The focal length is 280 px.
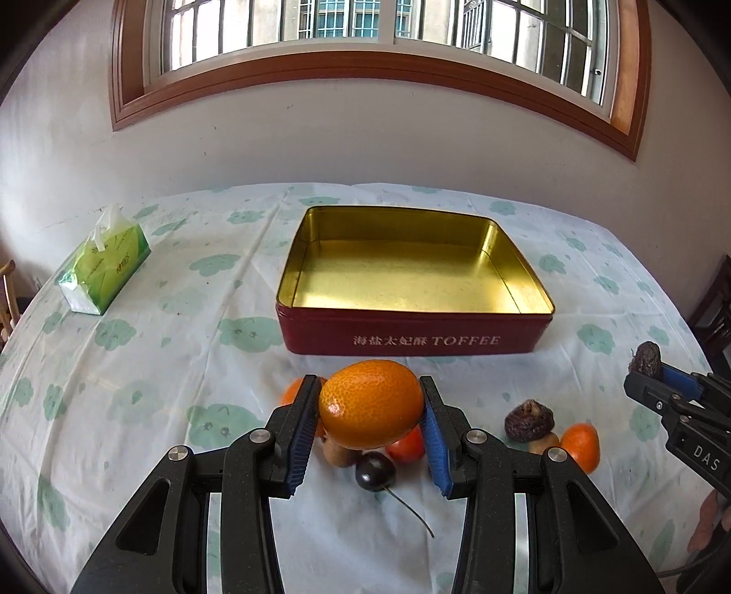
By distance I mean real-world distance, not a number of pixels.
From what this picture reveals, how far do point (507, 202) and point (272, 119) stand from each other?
544 millimetres

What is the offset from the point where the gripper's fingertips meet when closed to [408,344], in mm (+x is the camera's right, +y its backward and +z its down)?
(32, -83, -8)

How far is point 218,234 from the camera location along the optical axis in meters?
0.36

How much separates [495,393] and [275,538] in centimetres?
19.3

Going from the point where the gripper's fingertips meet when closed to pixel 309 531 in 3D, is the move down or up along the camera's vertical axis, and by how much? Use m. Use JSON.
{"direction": "down", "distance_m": 0.099}

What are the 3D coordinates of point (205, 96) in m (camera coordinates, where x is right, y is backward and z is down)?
(-0.384, -0.439, -0.504)

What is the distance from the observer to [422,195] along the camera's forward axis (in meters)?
0.47

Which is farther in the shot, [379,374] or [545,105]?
[545,105]

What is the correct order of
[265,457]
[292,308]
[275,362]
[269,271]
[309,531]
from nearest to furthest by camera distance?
[265,457] < [309,531] < [292,308] < [275,362] < [269,271]

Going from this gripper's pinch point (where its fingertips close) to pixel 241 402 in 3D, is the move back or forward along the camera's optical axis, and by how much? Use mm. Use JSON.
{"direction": "forward", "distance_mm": 57}

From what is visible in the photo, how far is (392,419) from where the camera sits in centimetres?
9.4

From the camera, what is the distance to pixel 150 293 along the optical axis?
0.26 meters

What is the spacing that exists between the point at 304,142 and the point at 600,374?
679mm

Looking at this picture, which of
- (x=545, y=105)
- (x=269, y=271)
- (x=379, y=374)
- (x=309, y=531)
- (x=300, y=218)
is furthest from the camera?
(x=545, y=105)

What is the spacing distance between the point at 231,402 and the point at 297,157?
0.57 meters

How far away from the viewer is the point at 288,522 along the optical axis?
131 millimetres

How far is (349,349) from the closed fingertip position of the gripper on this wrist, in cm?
8.6

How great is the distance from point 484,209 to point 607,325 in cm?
30.0

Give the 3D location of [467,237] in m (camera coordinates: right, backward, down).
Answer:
(0.131, -0.346, -0.094)

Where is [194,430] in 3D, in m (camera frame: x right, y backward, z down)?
(-0.128, -0.166, 0.089)

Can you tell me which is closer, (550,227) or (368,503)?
(368,503)

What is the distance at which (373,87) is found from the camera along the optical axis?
46.2 cm

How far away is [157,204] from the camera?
0.46m

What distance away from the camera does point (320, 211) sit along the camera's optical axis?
0.32m

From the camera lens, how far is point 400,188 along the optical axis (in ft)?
1.60

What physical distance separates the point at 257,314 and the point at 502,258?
280mm

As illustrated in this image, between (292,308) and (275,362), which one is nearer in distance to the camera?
(292,308)
